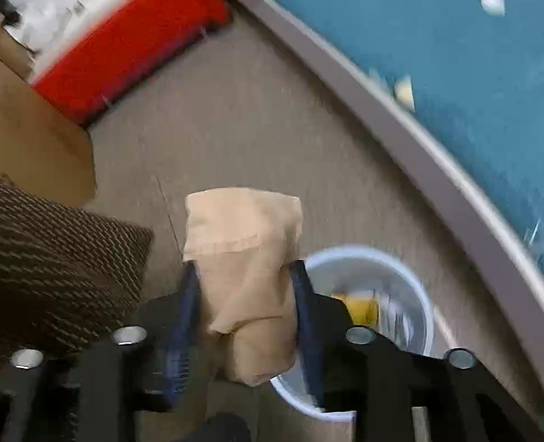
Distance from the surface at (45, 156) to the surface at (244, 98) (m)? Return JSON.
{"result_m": 0.692}
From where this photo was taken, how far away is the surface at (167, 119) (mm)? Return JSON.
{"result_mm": 1144}
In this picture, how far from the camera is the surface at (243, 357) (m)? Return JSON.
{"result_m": 0.101}
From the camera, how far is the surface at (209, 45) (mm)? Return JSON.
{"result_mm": 1227}
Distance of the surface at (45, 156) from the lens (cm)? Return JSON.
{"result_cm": 94.2}
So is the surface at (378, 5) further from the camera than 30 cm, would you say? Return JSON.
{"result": true}
